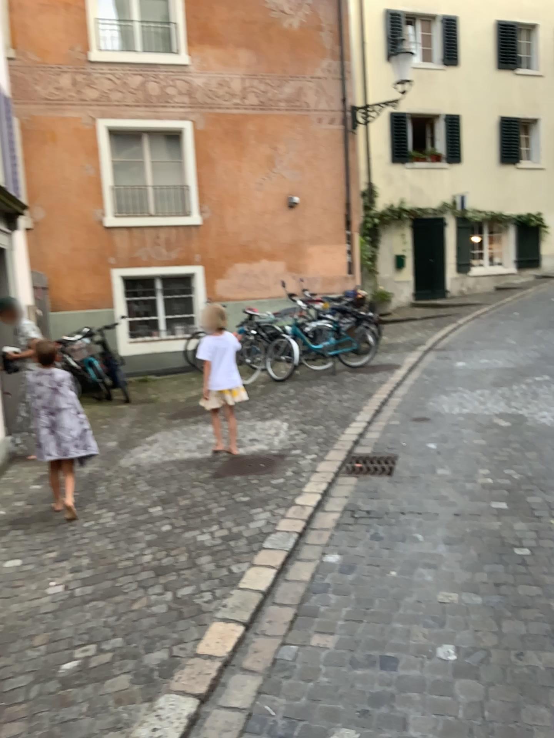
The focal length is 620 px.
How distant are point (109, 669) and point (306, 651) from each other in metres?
0.77

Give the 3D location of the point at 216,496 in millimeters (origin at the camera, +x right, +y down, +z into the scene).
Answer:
(-425, 888, 4270)

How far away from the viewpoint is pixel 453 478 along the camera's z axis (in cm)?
420

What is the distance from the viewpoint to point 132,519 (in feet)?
13.3

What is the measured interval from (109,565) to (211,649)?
1115 mm

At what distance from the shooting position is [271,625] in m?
2.67

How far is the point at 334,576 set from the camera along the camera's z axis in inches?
120

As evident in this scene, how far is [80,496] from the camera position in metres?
4.70

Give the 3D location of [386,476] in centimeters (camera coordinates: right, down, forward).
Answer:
(77, 77, 438)

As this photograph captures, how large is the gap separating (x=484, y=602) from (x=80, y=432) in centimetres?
293

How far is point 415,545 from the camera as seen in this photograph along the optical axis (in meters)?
3.30

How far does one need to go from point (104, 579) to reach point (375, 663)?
5.00 ft

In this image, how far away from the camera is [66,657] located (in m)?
2.55

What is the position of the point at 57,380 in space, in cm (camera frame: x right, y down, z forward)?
(-153, 10, 430)

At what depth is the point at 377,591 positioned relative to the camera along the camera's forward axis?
288 cm

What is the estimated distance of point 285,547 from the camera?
3361 millimetres
